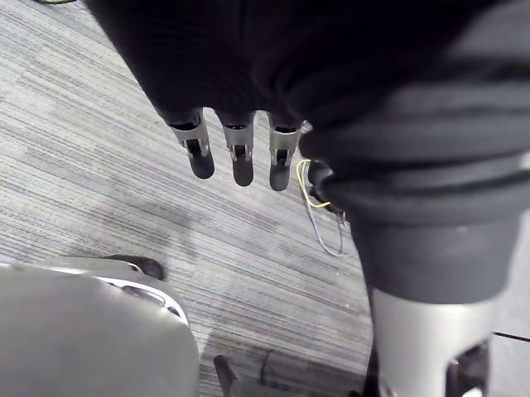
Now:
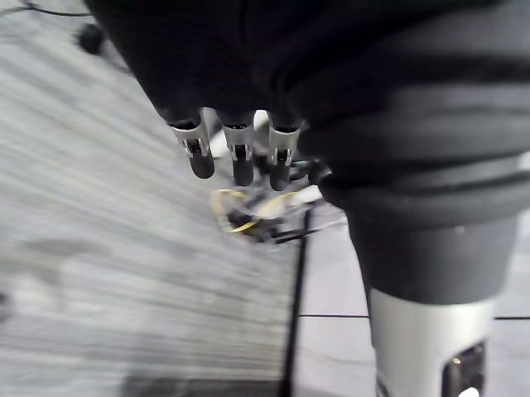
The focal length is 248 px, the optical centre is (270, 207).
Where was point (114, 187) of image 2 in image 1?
hidden
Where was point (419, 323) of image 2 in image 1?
on the gripper
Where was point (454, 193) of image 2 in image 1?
on the gripper
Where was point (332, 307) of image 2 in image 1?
hidden
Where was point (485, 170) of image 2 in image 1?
on the gripper
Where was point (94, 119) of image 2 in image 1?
hidden
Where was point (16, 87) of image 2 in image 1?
[85, 60]
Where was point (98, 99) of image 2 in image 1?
hidden
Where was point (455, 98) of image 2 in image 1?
on the gripper
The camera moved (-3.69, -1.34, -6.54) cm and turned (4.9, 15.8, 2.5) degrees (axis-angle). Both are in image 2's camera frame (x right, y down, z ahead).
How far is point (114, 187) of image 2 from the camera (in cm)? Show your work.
In image 1: hidden, so can't triangulate
Depth by eye ~ 57.6 cm
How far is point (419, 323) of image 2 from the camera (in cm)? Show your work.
In image 1: it moves with the camera, so can't triangulate
Depth by eye ~ 6.5 cm
